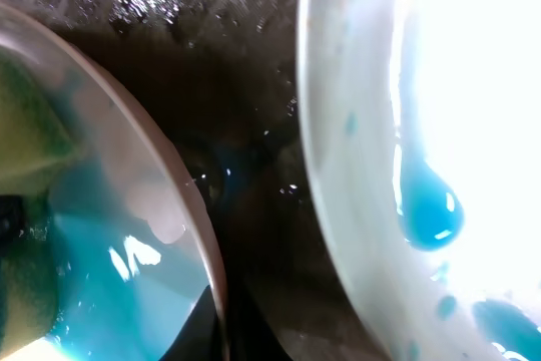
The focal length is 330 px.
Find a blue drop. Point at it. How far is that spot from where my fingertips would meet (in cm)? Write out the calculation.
Where the fingertips would meet: at (225, 298), depth ≈ 9.5 cm
Blue drop: at (428, 206), depth ≈ 6.8 cm
Ahead = object depth − fingertip depth = 6.8 − 9.5 = -2.7 cm
Right of the fingertips ≈ 4.3 cm
Down from the fingertips ≈ -2.9 cm
Straight-line distance = √(ahead² + right² + down²) = √((-2.7)² + 4.3² + (-2.9)²) = 5.8 cm
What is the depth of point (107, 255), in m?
0.11
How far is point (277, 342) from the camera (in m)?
0.06
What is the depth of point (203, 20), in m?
0.08
